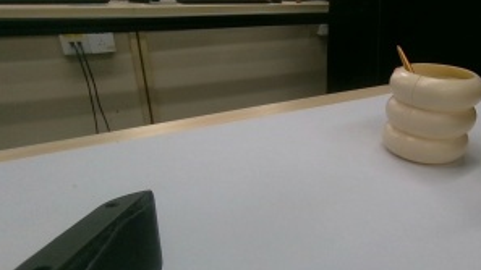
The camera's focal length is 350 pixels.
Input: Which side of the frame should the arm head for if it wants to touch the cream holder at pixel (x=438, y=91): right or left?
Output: right
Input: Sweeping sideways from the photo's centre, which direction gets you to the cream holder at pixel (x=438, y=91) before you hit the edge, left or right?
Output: right
